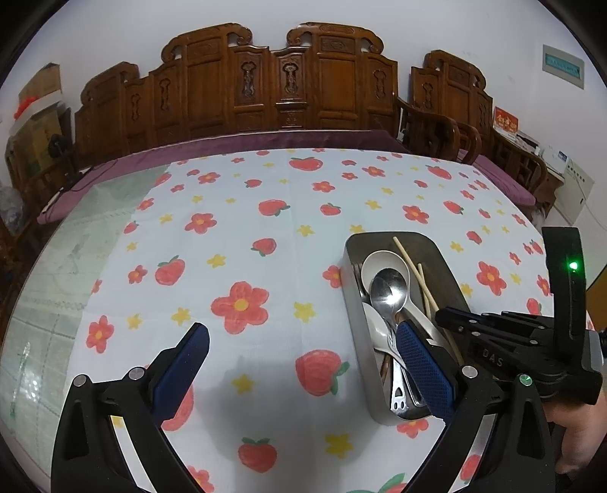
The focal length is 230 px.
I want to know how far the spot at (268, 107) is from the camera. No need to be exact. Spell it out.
One thousand twenty-eight millimetres
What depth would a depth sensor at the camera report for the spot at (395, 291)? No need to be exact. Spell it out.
Two hundred thirty-six millimetres
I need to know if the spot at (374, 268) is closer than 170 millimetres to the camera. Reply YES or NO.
NO
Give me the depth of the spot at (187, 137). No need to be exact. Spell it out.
One thousand fifty-seven millimetres
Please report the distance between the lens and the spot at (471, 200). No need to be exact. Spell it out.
Four hundred sixty-five millimetres
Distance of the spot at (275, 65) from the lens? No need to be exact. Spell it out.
Nine hundred one millimetres
